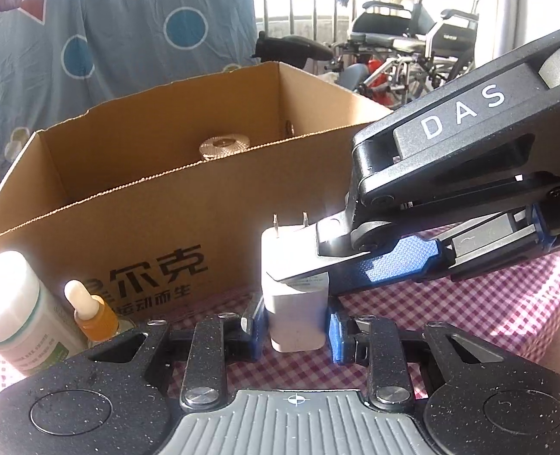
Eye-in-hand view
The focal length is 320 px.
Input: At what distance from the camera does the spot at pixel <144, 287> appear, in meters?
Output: I'd say 0.197 meters.
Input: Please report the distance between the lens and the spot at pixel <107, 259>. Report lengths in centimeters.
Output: Around 17.2 centimeters.
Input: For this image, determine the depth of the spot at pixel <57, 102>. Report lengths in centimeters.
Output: Looks like 110.9 centimeters.
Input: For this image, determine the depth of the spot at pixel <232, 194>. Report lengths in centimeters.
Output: Close to 18.3 centimeters.
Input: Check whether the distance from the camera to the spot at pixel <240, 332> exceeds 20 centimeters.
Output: No
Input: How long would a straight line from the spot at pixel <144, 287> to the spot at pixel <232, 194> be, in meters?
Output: It comes to 0.086 meters.
